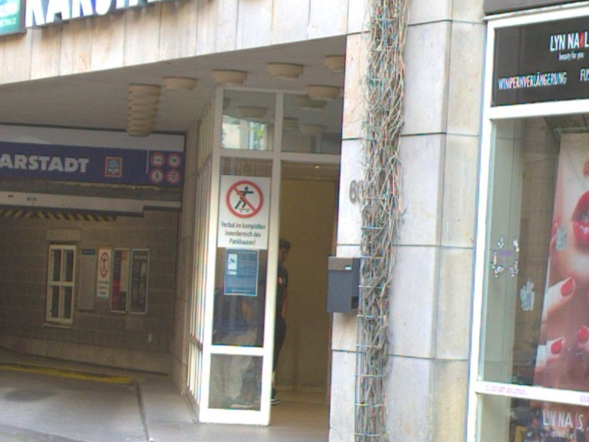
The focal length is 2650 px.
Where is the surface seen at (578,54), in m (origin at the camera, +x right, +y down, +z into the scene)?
(1.80, -1.05, 16.81)

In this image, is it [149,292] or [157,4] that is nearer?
[157,4]

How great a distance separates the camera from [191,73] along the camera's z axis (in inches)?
912

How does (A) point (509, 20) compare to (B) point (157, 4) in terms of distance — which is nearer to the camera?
(A) point (509, 20)

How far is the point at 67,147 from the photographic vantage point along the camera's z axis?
32.0 meters

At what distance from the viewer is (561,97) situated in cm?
1693

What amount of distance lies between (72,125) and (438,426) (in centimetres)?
1494

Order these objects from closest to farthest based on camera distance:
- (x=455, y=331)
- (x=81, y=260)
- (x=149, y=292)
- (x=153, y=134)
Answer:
1. (x=455, y=331)
2. (x=153, y=134)
3. (x=149, y=292)
4. (x=81, y=260)

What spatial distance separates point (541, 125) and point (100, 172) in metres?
14.9

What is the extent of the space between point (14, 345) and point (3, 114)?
11039 mm

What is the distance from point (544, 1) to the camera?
17.3 meters

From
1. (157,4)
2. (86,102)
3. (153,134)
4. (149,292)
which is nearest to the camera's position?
(157,4)

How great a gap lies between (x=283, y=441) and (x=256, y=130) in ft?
11.7

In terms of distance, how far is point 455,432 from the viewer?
17.6 meters

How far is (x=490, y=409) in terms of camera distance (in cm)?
1761

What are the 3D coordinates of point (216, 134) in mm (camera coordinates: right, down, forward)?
(-870, -959, 29566)

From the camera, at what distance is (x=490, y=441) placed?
57.7 feet

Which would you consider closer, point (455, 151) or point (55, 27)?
point (455, 151)

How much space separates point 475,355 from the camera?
17.6 metres

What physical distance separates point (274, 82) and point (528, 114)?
6.48 metres

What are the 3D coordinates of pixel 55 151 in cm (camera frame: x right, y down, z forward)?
(-289, -84, 3204)

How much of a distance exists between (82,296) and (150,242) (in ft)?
10.2

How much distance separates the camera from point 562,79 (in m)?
17.1
